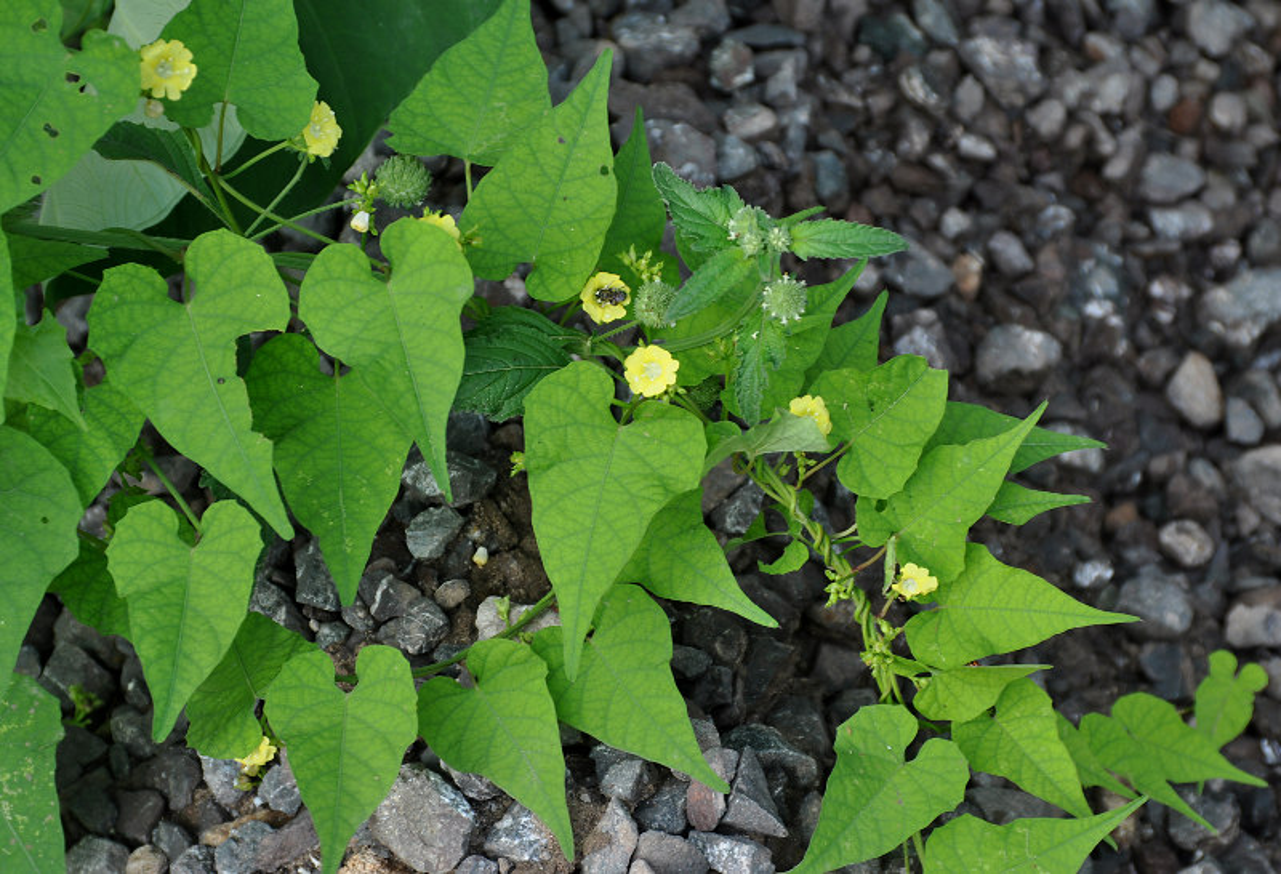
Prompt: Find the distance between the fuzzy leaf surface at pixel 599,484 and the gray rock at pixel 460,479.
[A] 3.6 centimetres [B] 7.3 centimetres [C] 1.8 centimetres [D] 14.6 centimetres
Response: [B]

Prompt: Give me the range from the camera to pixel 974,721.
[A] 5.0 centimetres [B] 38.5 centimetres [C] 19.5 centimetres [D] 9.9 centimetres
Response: [B]

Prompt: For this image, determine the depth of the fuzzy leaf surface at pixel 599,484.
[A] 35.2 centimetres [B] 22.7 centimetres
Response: [A]

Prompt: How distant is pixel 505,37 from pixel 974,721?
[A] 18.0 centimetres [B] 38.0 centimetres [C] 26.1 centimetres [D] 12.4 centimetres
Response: [A]

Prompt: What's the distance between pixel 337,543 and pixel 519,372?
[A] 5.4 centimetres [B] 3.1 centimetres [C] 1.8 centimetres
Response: [A]

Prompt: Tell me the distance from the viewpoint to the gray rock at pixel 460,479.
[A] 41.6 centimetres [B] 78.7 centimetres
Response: [A]

